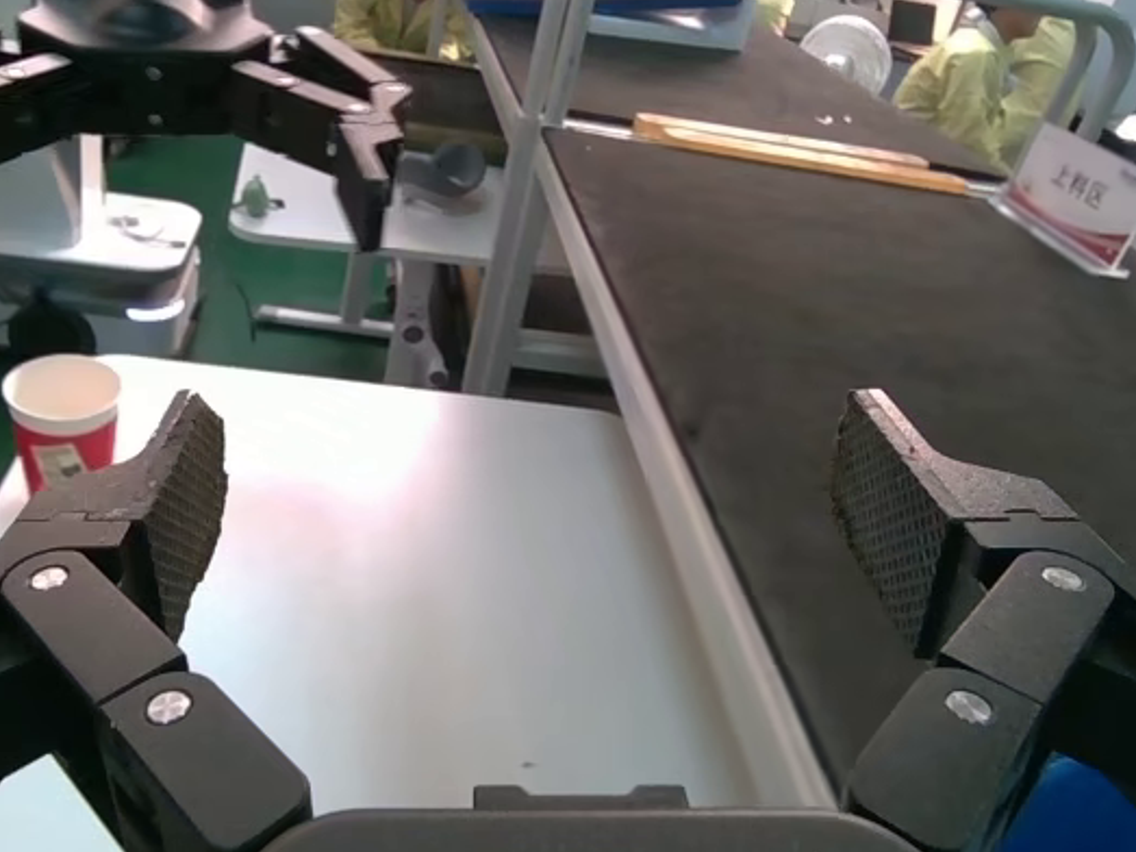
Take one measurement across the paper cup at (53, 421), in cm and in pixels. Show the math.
True size ≈ 7.5 cm
Endpoints: (15, 431), (118, 404)
Size in the image = √((118 − 15)² + (431 − 404)²) = 106 px
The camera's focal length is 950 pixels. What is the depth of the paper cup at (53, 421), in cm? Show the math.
Depth = focal length × true size ÷ size in the image = 950 × 7.5 ÷ 106 = 67.2 cm
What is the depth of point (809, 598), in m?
0.451
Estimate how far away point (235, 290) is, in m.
2.495
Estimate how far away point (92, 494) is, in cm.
11.7
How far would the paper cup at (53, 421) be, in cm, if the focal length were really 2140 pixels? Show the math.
Depth = focal length × true size ÷ size in the image = 2140 × 7.5 ÷ 106 = 151.4 cm
